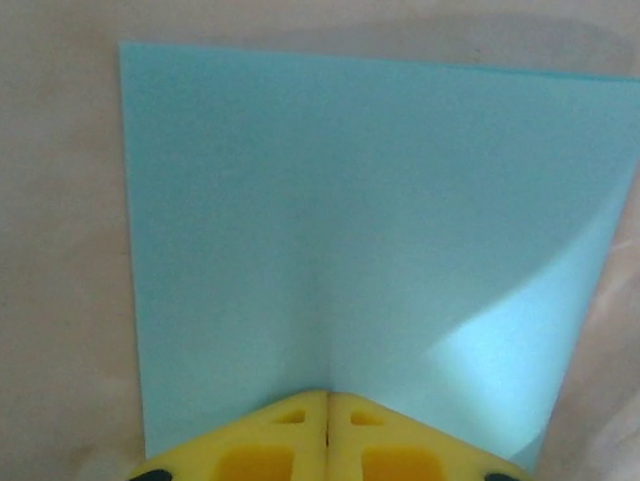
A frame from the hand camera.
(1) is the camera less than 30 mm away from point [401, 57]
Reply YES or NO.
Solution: NO
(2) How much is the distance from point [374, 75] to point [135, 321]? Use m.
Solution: ~0.05 m
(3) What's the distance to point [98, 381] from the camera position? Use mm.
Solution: ~72 mm
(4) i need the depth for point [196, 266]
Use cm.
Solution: ~7 cm
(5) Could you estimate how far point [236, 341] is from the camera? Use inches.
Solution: ~3 in
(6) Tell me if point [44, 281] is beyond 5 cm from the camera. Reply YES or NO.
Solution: YES
